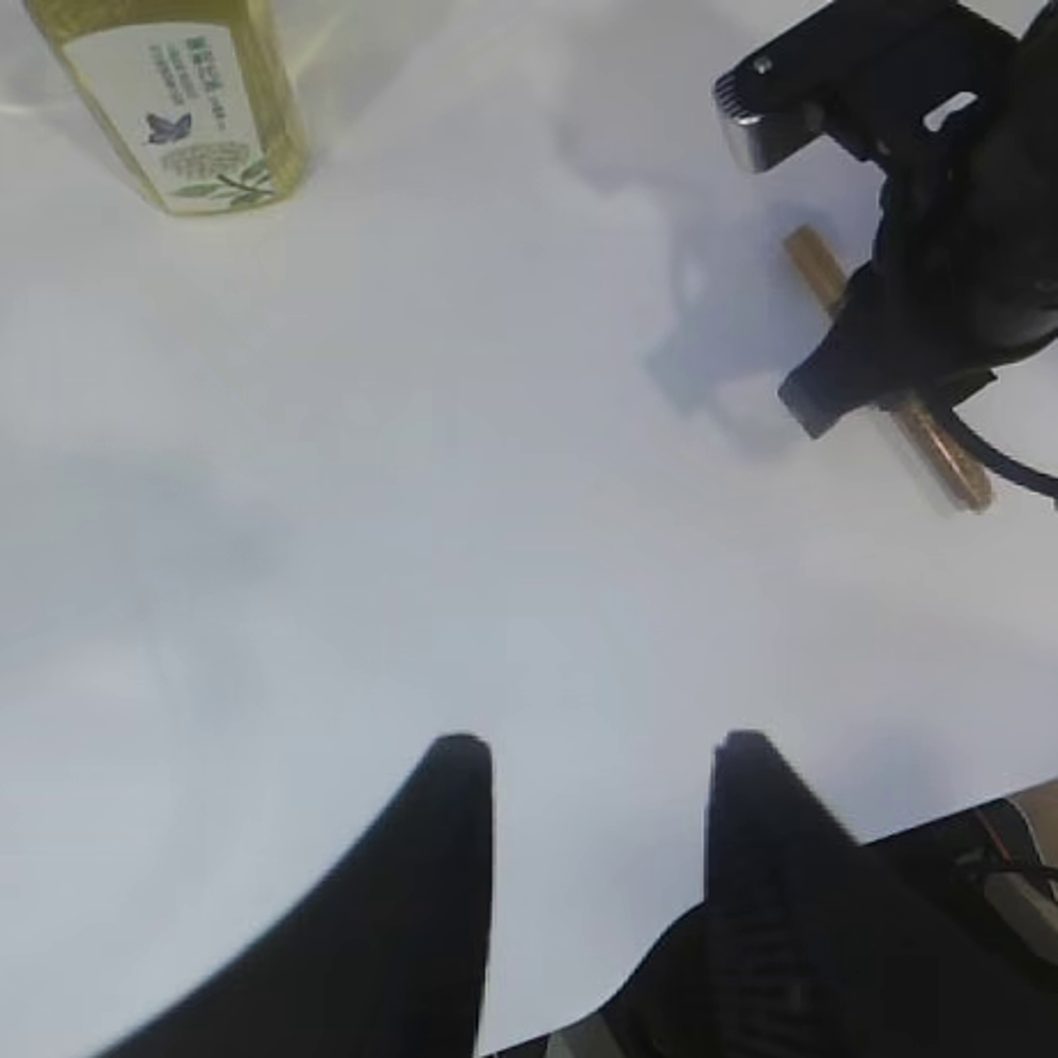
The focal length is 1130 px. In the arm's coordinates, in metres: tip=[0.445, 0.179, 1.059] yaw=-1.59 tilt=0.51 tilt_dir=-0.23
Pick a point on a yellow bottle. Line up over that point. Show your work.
Yellow bottle: pixel (182, 79)
Where the gripper would land: (496, 706)
Gap right in the image ≈ -0.097 m
Gap up in the image ≈ 0.181 m
Image right, in the arm's axes = (cos(yaw), sin(yaw)) = (cos(-1.59), sin(-1.59)) = (-0.019, -1.000)
Image up, in the arm's axes = (-sin(yaw), cos(yaw)) = (1.000, -0.019)
Move = gap right · image right + gap up · image up = -0.097 · (-0.019, -1.000) + 0.181 · (1.000, -0.019) = (0.183, 0.094) m
New position = tip + move = (0.445, 0.179) + (0.183, 0.094) = (0.628, 0.273) m
Length of the move = √(0.183² + 0.094²) = 0.206 m
Lined up before moving (within 0.02 m)? 0.206 ≥ 0.02, so no
